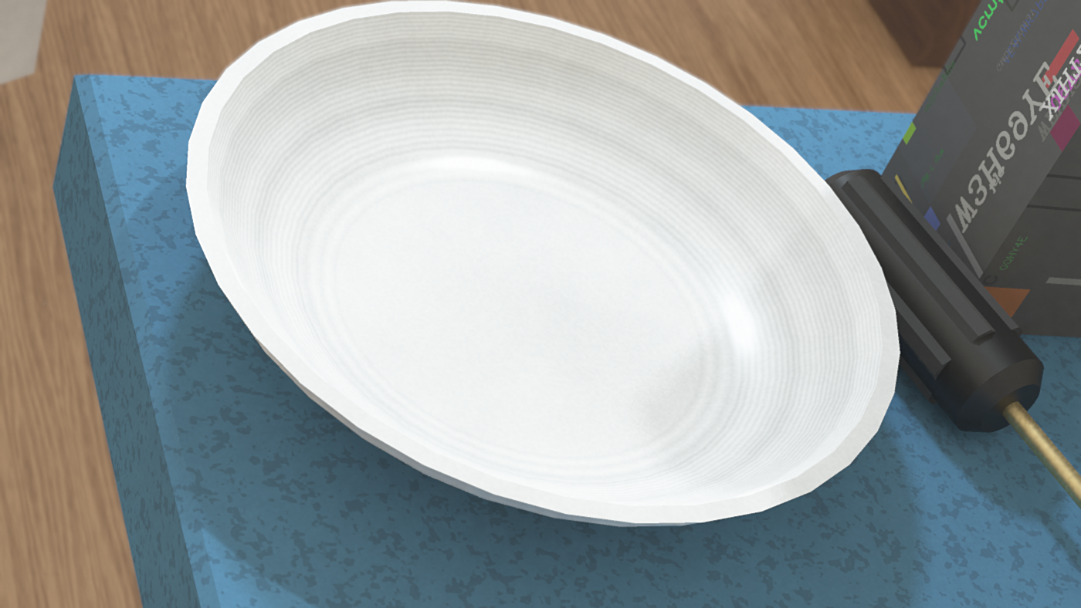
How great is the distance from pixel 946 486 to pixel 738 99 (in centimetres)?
133.3

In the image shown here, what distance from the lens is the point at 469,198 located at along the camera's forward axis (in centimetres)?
32.2

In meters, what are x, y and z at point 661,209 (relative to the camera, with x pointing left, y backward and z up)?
(-0.021, -0.331, 0.017)

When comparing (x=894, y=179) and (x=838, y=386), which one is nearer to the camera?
(x=838, y=386)

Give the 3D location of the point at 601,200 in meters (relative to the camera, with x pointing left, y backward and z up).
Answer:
(-0.011, -0.331, 0.018)

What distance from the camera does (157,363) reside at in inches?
10.95

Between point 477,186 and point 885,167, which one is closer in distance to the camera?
point 477,186

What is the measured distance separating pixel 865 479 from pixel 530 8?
4.421 ft

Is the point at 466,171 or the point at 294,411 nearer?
the point at 294,411

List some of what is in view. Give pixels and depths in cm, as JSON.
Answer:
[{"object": "screwdriver", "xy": [950, 322], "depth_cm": 31.9}]

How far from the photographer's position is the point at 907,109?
1.702 m

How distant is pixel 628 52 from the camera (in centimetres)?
33.6

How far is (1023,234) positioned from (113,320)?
0.156 metres

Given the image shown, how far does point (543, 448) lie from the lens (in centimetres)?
28.4

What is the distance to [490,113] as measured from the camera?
1.087ft

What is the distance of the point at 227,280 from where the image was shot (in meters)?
0.262

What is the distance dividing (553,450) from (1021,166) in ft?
0.333

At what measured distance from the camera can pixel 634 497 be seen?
0.903 ft
